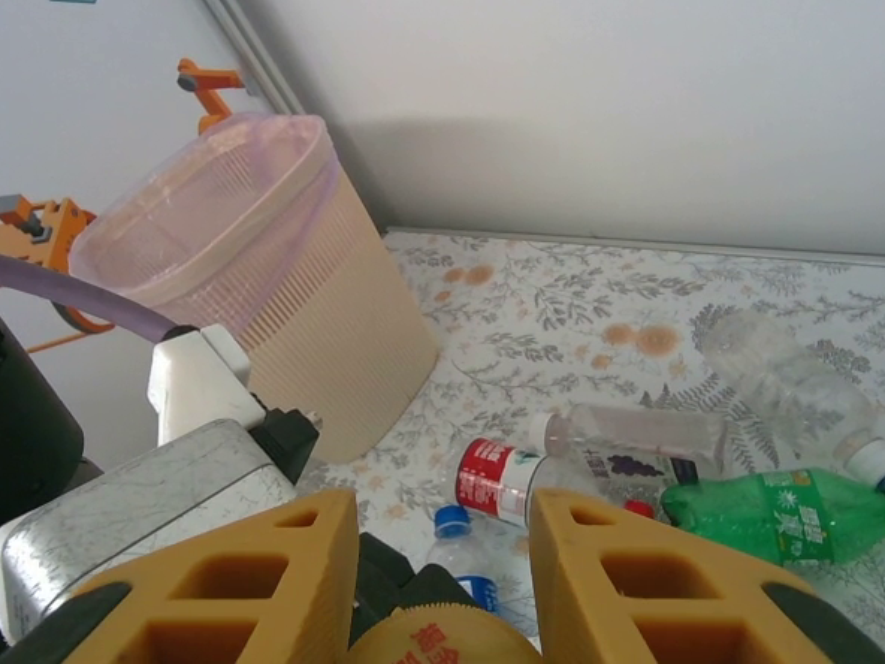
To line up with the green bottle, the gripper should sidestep right.
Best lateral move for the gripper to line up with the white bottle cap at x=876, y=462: right.
